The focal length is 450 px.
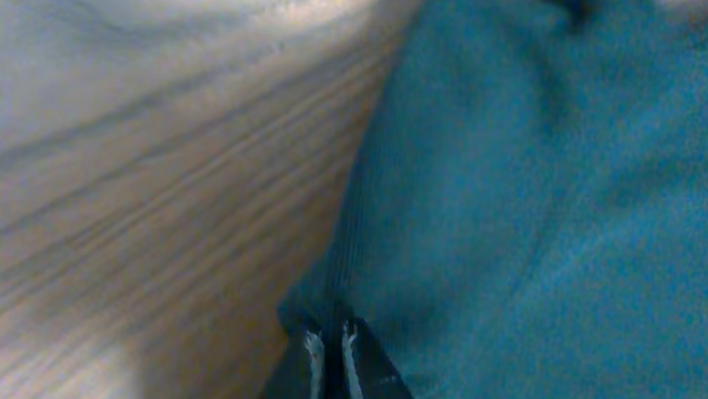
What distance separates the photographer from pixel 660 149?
0.559 ft

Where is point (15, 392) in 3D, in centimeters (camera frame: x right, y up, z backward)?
(-9.5, -5.4, -12.2)

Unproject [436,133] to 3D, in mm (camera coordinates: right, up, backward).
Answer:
(27, 22, -148)

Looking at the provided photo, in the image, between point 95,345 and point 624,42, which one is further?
point 624,42

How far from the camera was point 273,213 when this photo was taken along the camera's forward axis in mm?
139

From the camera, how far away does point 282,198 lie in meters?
0.14

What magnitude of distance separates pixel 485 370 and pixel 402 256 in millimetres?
49

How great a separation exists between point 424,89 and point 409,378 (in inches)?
3.67

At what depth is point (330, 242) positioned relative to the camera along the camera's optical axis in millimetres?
143

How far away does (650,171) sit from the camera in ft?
0.56

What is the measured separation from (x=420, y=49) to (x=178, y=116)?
8.0cm

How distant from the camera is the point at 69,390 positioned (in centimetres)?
12.5

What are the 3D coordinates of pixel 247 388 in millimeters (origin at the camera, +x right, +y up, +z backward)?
(-32, -57, -136)

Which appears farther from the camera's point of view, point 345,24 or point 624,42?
point 624,42

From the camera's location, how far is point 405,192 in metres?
0.15

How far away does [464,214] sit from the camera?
15.1 centimetres

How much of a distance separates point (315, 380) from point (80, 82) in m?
0.11

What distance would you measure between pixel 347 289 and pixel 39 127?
103 millimetres

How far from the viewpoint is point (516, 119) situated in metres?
0.15

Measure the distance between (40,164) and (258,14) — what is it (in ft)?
0.26

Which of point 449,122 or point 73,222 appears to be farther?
point 449,122
